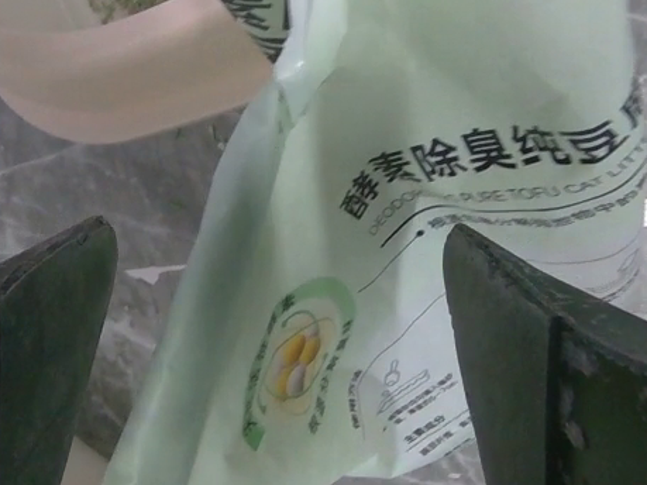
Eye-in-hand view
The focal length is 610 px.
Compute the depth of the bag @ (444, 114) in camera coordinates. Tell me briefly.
Around 5.4 inches.
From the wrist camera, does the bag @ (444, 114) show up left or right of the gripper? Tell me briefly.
Right, judging by the image.
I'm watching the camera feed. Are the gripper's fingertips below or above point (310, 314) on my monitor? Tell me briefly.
The gripper's fingertips appear above point (310, 314) in the photo.
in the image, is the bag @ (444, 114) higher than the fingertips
Yes.
